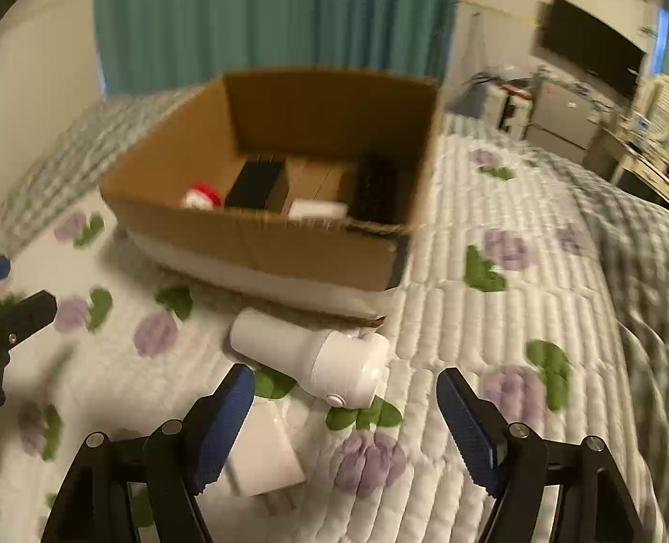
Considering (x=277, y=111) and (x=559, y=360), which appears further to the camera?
(x=277, y=111)

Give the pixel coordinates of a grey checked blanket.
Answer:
[655,276]

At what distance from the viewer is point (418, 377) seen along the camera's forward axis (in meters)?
0.175

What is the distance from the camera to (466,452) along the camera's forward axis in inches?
2.88

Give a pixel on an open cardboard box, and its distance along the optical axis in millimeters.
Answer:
[270,252], 148 millimeters

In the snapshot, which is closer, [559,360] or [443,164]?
[559,360]

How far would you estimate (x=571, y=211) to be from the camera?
221mm

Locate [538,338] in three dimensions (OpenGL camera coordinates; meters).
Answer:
(0.135, -0.042, -0.157)

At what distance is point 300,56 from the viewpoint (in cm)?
156.9

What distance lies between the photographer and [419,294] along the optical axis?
0.215 meters

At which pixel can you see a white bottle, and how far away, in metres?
(308, 356), 0.161 metres

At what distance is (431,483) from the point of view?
124 millimetres

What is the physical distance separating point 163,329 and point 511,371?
0.846ft

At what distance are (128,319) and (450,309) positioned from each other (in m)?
0.266

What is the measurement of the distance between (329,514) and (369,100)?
1.057ft

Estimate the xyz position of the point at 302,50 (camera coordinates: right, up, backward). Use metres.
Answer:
(-0.230, 1.502, -1.564)

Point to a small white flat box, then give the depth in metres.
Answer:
(263, 452), 0.139 metres

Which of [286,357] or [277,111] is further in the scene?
[277,111]

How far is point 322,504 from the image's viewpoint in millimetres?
130

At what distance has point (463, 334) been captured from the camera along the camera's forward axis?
0.595 feet

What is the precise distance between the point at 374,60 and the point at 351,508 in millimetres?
2253
